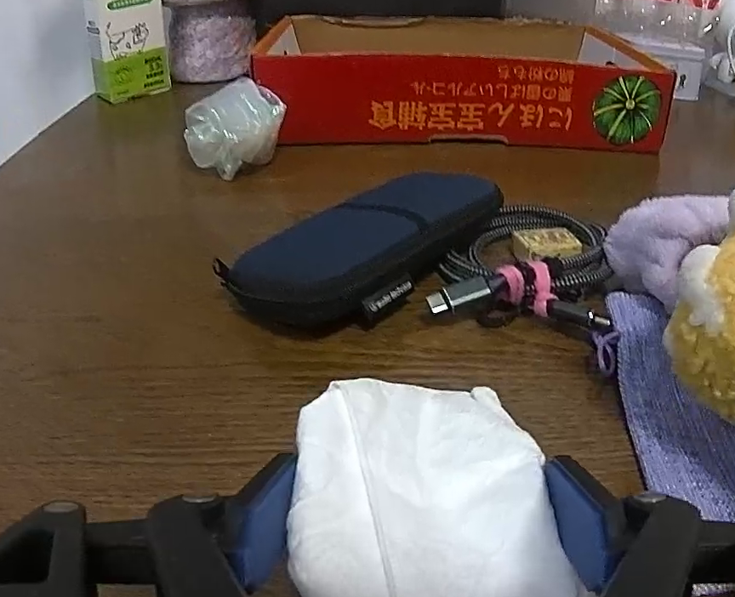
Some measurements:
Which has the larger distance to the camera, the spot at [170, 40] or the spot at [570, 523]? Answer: The spot at [170, 40]
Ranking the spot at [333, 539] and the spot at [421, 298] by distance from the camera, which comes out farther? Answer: The spot at [421, 298]
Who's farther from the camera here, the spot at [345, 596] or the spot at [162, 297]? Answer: The spot at [162, 297]
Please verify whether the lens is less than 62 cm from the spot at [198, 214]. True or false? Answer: True
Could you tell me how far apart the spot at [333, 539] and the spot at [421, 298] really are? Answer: 17.2 cm
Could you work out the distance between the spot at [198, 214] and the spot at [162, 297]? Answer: 9.0 cm
